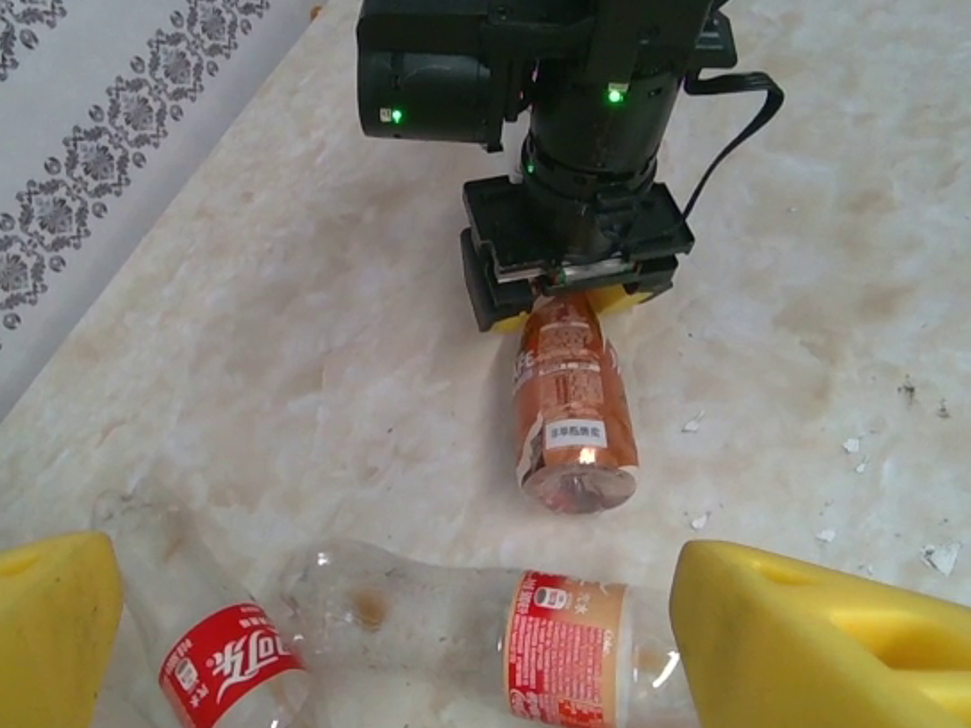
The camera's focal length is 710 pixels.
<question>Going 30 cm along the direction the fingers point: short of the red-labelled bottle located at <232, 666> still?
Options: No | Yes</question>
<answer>No</answer>
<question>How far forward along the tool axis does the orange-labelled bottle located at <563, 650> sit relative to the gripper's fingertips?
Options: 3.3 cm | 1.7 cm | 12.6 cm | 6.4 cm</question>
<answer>12.6 cm</answer>
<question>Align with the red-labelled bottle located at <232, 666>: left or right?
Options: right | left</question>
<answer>left</answer>
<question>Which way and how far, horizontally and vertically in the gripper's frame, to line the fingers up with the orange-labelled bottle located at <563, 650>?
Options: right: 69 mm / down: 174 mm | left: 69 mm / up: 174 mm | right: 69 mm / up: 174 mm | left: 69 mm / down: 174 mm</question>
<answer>right: 69 mm / down: 174 mm</answer>
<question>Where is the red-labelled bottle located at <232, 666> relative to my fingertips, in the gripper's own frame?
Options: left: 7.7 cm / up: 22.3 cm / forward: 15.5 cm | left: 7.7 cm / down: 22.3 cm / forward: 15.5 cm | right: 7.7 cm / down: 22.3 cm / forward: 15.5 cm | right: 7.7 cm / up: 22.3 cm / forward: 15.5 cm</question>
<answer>left: 7.7 cm / down: 22.3 cm / forward: 15.5 cm</answer>
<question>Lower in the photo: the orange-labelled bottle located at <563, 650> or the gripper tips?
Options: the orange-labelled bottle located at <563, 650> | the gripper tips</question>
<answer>the orange-labelled bottle located at <563, 650></answer>
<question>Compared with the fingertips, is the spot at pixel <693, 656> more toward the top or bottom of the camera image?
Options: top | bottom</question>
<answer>bottom</answer>
